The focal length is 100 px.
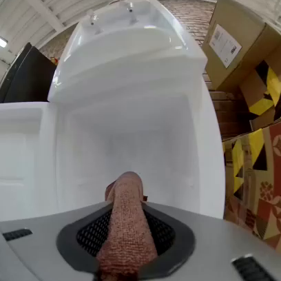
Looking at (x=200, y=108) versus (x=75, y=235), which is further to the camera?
(x=200, y=108)

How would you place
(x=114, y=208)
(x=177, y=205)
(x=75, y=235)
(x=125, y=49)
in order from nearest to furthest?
(x=75, y=235)
(x=114, y=208)
(x=125, y=49)
(x=177, y=205)

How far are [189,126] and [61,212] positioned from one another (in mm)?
284

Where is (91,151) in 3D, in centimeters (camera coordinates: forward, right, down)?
(24.3, -12.4, 2.7)

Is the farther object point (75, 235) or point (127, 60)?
point (127, 60)

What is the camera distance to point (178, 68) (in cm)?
14.0

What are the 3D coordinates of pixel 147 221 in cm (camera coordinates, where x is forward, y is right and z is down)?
(7.2, 0.8, 6.6)

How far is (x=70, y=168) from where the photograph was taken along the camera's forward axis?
0.177 meters

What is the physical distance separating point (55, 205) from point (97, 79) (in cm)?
24.7

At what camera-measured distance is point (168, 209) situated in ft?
0.259

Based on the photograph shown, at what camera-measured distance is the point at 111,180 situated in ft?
1.018

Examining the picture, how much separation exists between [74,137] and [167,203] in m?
0.309

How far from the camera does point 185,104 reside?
0.164 meters

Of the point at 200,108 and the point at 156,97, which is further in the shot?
the point at 156,97

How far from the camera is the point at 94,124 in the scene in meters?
0.232

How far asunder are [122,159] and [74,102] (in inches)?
8.34

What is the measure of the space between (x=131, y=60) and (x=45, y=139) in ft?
0.685

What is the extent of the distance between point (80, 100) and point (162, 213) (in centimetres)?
22.3

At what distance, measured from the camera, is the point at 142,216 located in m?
0.069

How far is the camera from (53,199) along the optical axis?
0.462 ft

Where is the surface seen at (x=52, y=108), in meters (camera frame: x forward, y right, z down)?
(0.170, -0.183, -0.069)

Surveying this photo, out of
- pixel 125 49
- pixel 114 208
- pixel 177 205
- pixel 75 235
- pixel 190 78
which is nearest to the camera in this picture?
pixel 75 235

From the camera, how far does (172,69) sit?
5.59 inches
